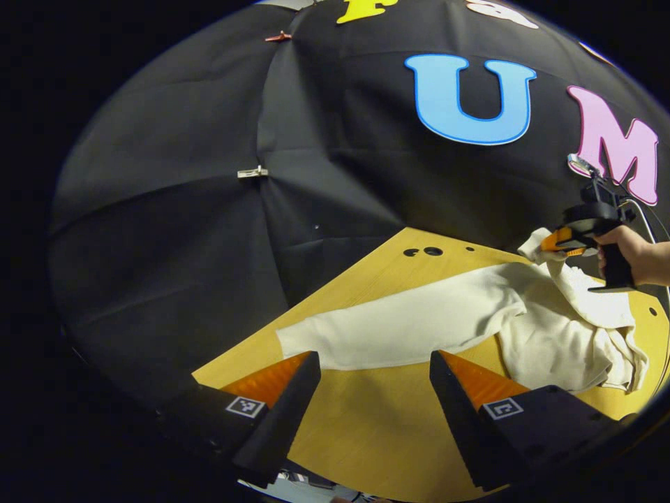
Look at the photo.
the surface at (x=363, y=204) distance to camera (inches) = 29
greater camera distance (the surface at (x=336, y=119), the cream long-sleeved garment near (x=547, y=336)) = surface at (x=336, y=119)
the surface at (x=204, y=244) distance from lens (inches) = 23
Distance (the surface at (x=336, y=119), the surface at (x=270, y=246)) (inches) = 21
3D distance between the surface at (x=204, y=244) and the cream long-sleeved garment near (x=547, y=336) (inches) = 34
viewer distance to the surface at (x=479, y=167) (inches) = 18
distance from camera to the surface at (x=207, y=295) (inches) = 24
